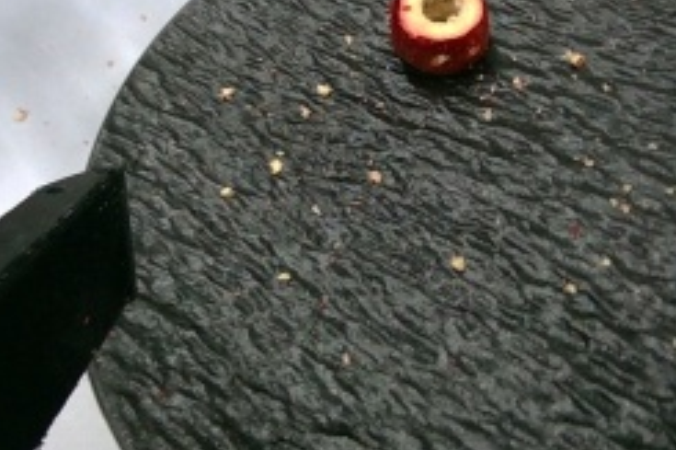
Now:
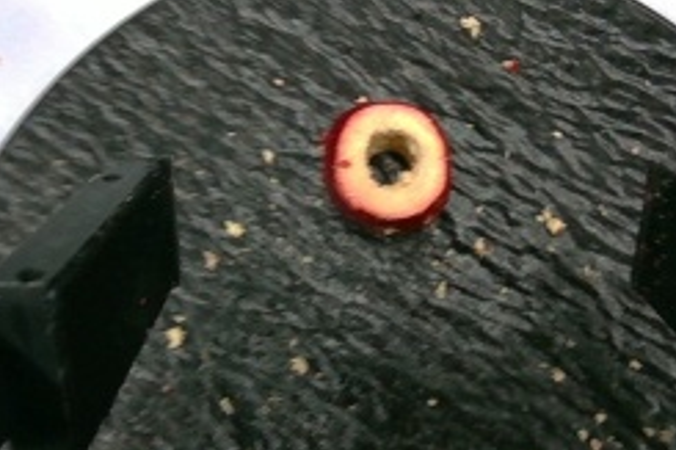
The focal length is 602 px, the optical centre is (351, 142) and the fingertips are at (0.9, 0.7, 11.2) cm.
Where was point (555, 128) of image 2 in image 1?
out of view
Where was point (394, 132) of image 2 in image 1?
out of view
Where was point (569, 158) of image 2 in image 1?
[583, 12]
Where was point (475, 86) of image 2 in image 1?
out of view
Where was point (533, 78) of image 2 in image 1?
out of view
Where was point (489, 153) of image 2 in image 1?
[517, 24]
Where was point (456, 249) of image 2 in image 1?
[498, 86]
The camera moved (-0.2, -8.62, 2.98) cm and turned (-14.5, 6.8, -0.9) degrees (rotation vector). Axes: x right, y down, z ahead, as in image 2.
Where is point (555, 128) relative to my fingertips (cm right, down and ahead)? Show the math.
Same point in image 1: out of view, so can't triangulate
Estimated depth ≈ 14.3 cm
Right of the camera = (x - centre x) * depth / focal length = (555 - 351) * 14.3 / 602 = 4.8 cm
Down from the camera = (y - centre y) * depth / focal length = (128 - 142) * 14.3 / 602 = -0.3 cm
Offset = (right, down, depth) - fingertips = (4.8, -0.3, 14.3) - (0.9, 0.7, 11.2) = (3.9, -1.0, 3.1) cm
Would the fingertips close on that exact spot? no
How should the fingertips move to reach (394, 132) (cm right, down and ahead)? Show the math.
Same point in image 1: out of view, so can't triangulate
Estimated depth ≈ 13.2 cm
Right of the camera = (x - centre x) * depth / focal length = (394 - 351) * 13.2 / 602 = 0.9 cm
Down from the camera = (y - centre y) * depth / focal length = (132 - 142) * 13.2 / 602 = -0.2 cm
Offset = (right, down, depth) - fingertips = (0.9, -0.2, 13.2) - (0.9, 0.7, 11.2) = (0.0, -0.9, 2.0) cm
Would the fingertips close on that exact spot? no
